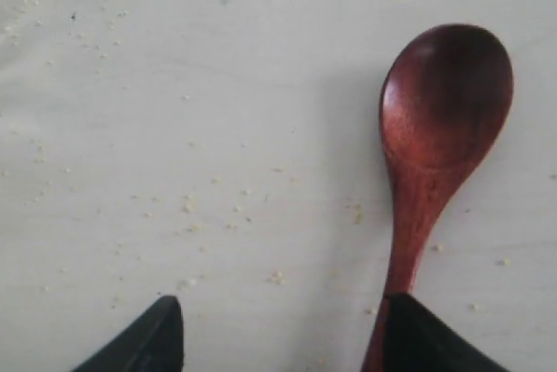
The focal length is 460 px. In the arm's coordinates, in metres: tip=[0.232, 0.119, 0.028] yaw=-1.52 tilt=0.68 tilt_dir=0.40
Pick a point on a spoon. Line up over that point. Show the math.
Spoon: at (448, 89)
Where the gripper would land: (313, 329)
Error right in the picture ~ 0.049 m
Error up in the picture ~ 0.082 m
Picture right, in the arm's axes = (cos(yaw), sin(yaw)) = (cos(-1.52), sin(-1.52)) = (0.051, -0.999)
Picture up, in the arm's axes = (-sin(yaw), cos(yaw)) = (0.999, 0.051)
Move = error right * picture right + error up * picture up = 0.049 * (0.051, -0.999) + 0.082 * (0.999, 0.051) = (0.084, -0.045) m
Goal = tip + move = (0.232, 0.119) + (0.084, -0.045) = (0.316, 0.074) m
Distance to move = sqrt(0.084**2 + (-0.045)**2) = 0.095 m
Lined up before the move (within 0.02 m)? 0.095 >= 0.02, so no
